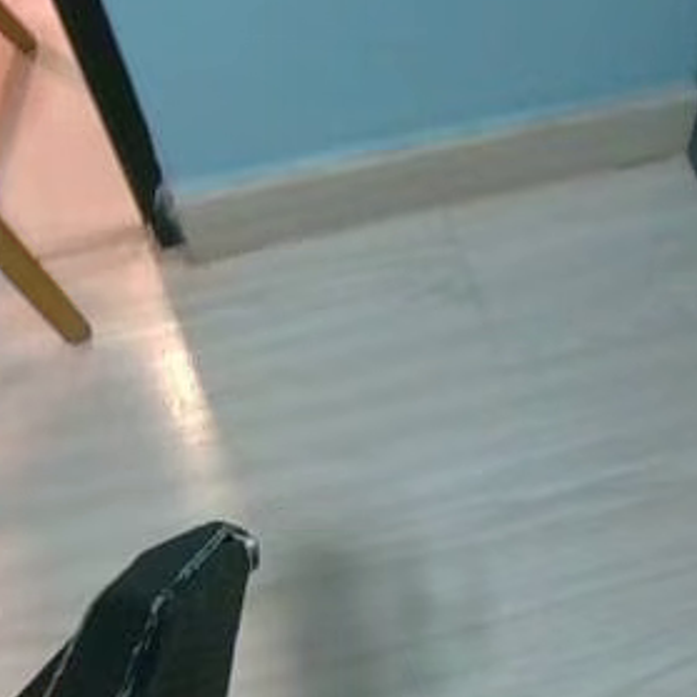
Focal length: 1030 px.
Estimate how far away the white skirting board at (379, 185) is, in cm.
82.3
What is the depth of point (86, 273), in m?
0.822
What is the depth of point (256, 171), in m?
0.774
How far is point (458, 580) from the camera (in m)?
0.685
